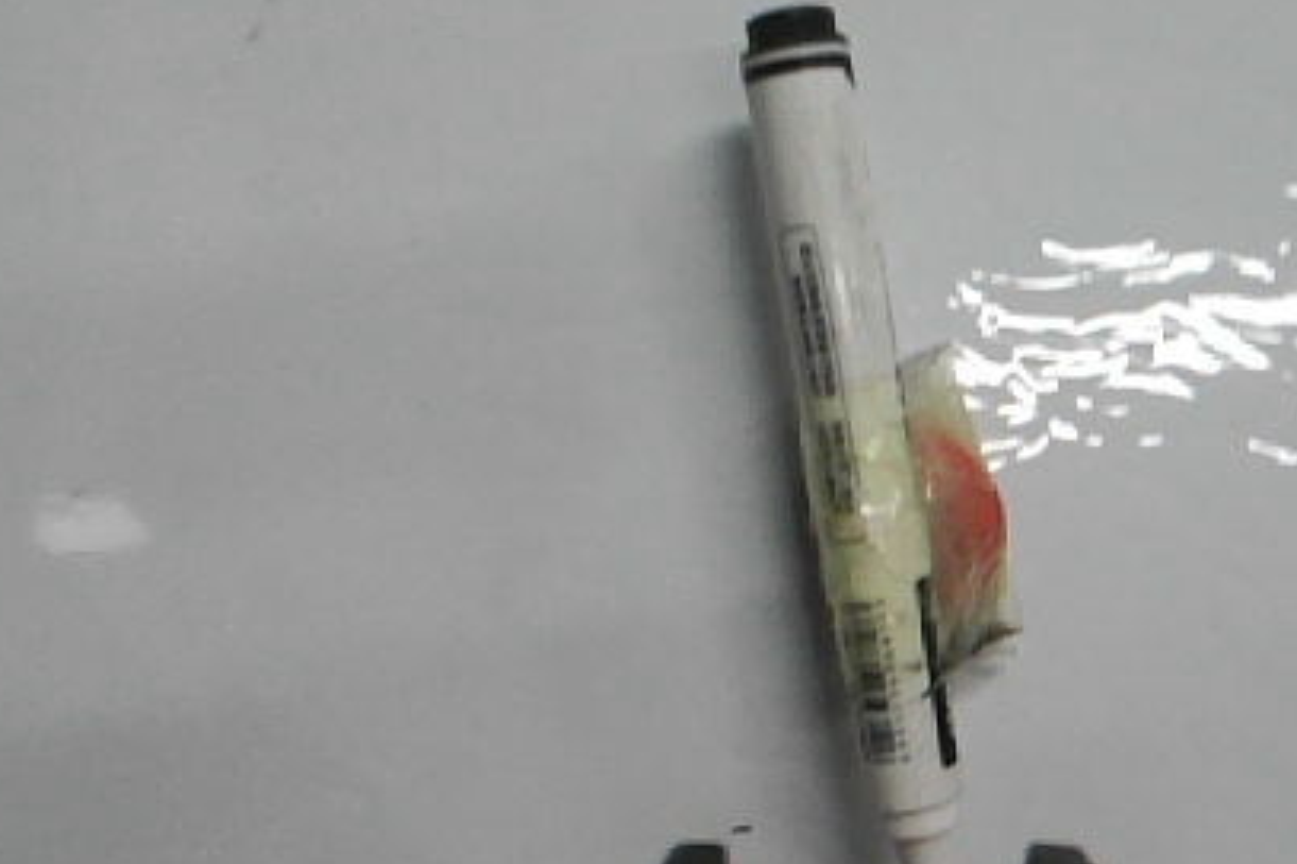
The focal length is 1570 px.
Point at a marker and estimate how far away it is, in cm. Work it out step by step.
Pixel: (858, 463)
Edges: (810, 498), (920, 480)
Size in the image = sqrt((920 - 810)^2 + (498 - 480)^2) = 111 px
Actual size: about 1.6 cm
Depth = focal length * actual size / size in the image = 1570 * 1.6 / 111 = 22.6 cm
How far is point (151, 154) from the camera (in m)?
0.226
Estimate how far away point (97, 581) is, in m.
0.232
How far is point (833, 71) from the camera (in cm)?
20.9
